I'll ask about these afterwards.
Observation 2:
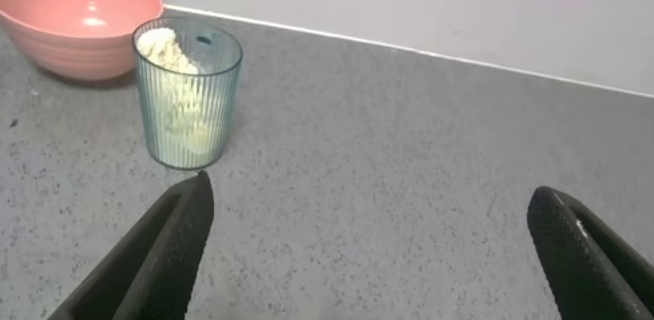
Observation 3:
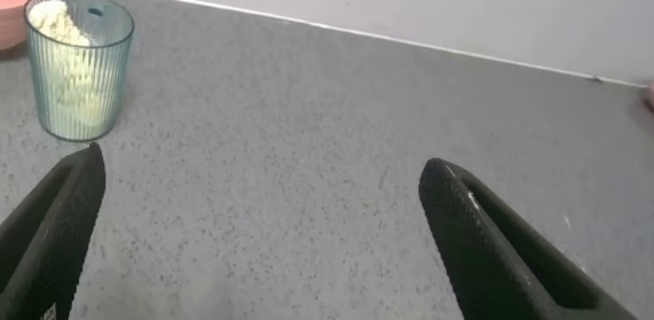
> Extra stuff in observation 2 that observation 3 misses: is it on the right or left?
left
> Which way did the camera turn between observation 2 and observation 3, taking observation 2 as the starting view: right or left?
right
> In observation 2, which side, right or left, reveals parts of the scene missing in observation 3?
left
